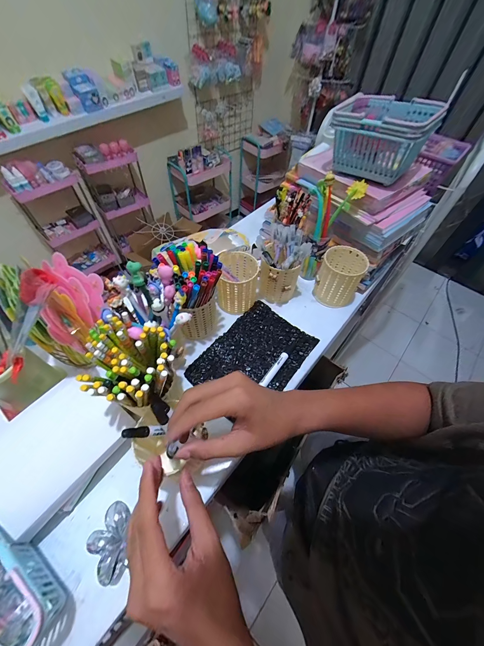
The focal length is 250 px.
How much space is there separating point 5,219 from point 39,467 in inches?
62.23

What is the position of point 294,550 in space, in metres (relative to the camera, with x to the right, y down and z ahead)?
(0.093, 0.406, 0.455)

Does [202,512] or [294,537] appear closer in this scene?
[202,512]

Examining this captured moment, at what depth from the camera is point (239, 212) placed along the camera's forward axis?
2420 mm

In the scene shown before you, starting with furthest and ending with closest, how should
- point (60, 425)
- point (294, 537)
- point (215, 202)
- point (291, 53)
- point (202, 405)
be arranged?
1. point (215, 202)
2. point (291, 53)
3. point (294, 537)
4. point (60, 425)
5. point (202, 405)

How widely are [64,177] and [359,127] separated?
56.64 inches

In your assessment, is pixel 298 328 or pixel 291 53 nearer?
pixel 298 328

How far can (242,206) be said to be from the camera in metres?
2.347

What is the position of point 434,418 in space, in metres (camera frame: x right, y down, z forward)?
(0.268, 0.132, 0.353)

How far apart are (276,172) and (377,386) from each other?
2163 mm

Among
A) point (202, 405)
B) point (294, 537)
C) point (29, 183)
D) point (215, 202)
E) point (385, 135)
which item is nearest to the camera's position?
point (202, 405)

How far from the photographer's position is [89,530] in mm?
334

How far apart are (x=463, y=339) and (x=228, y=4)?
2.419 metres

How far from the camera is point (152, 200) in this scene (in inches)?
67.84

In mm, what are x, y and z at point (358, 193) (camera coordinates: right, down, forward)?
(211, -236, 463)

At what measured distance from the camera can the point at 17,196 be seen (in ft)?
3.814

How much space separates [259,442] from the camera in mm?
268

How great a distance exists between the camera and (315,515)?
42.1 centimetres

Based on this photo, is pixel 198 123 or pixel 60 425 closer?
pixel 60 425

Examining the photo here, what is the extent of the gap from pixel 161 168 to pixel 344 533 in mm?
1956

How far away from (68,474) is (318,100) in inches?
88.32

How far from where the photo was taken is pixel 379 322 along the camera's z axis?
180.9cm

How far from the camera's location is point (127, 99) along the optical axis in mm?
1264
